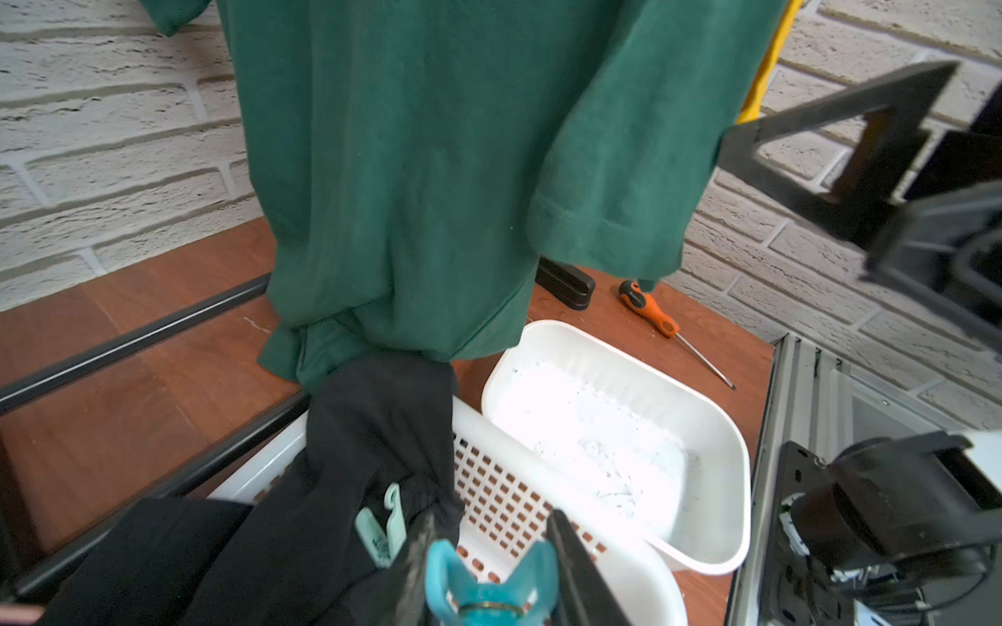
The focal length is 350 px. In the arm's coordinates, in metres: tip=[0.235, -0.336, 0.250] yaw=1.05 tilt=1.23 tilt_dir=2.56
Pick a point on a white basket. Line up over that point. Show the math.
White basket: at (509, 488)
Spot straight below the gripper: (439, 623)
Gap right in the image ≈ 0.040 m
Gap up in the image ≈ 0.068 m
Image right, in the arm's axes = (cos(yaw), sin(yaw)) = (cos(1.05), sin(1.05)) = (0.498, 0.867)
Image up, in the arm's axes = (-sin(yaw), cos(yaw)) = (-0.867, 0.498)
Move = gap right × image right + gap up × image up = 0.040 × (0.498, 0.867) + 0.068 × (-0.867, 0.498) = (-0.039, 0.069) m
New position = tip + move = (0.235, -0.336) + (-0.039, 0.069) = (0.196, -0.267) m
Length of the move = √((-0.039)² + 0.069²) = 0.079 m
Lined up before the move (within 0.02 m)? 0.079 ≥ 0.02, so no
